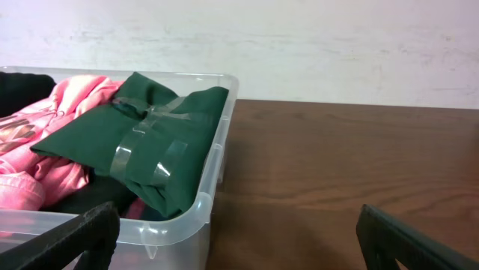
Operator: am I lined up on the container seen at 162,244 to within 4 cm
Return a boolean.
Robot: False
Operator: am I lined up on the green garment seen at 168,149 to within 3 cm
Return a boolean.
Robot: False
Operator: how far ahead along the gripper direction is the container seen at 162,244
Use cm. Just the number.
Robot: 2.2
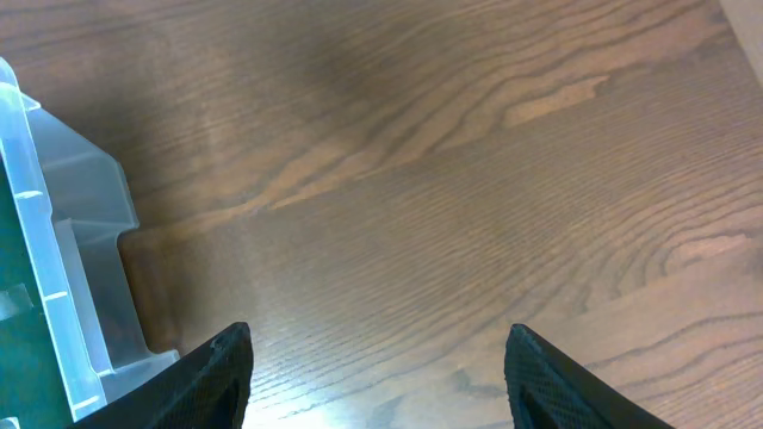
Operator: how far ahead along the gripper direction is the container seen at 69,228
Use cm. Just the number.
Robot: 10.5
